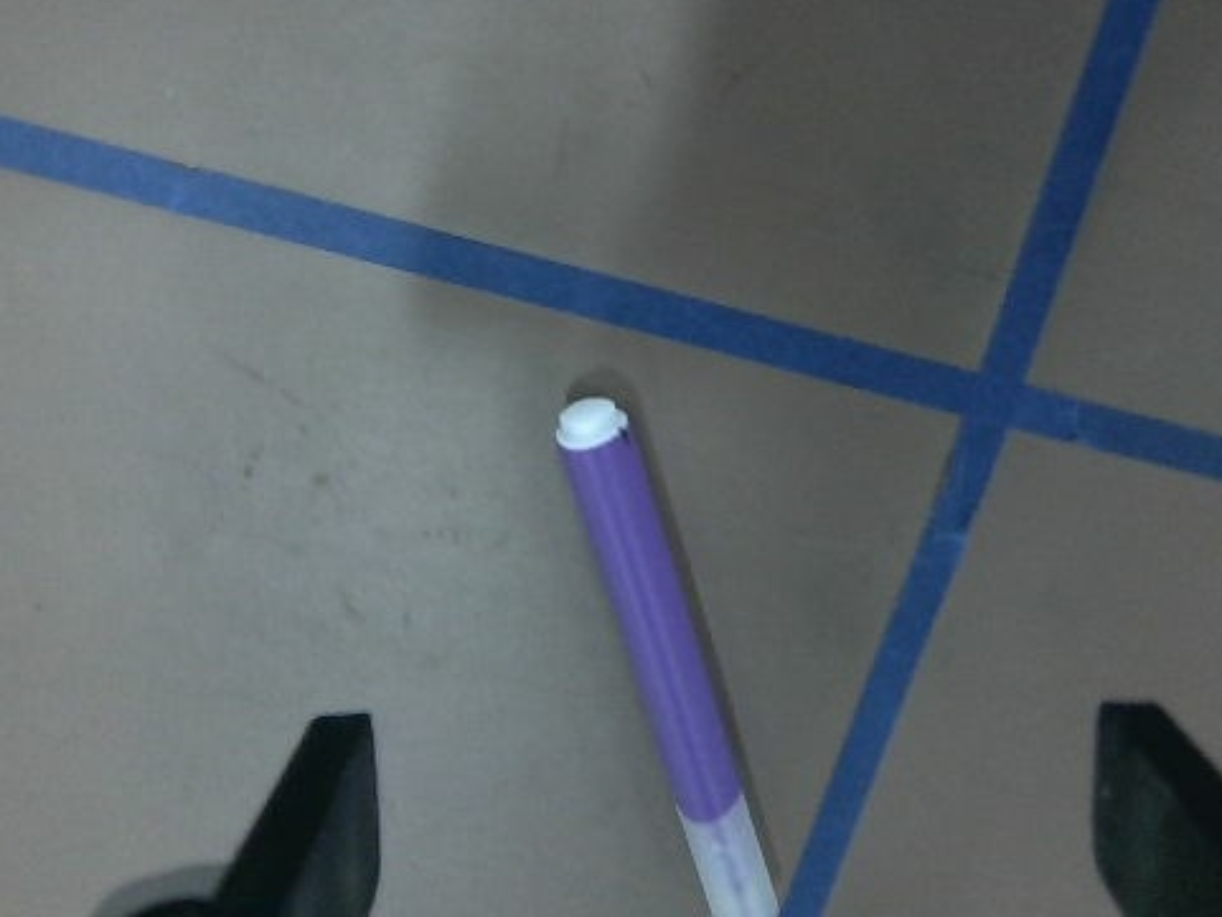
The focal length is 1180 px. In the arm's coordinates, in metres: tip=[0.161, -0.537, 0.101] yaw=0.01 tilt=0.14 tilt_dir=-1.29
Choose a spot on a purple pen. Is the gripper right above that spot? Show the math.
Purple pen: pixel (661, 664)
Spot straight below the gripper: (680, 472)
Gap right in the image: about -0.004 m
Gap up in the image: about -0.042 m
Image right, in the arm's axes = (cos(yaw), sin(yaw)) = (cos(0.01), sin(0.01)) = (1.000, 0.010)
Image up, in the arm's axes = (-sin(yaw), cos(yaw)) = (-0.010, 1.000)
Move = gap right * image right + gap up * image up = -0.004 * (1.000, 0.010) + (-0.042) * (-0.010, 1.000) = (-0.004, -0.042) m
New position = tip + move = (0.161, -0.537) + (-0.004, -0.042) = (0.157, -0.579) m
Length of the move = sqrt((-0.004)^2 + (-0.042)^2) = 0.042 m
Lined up (within 0.02 m)? 0.042 >= 0.02, so no
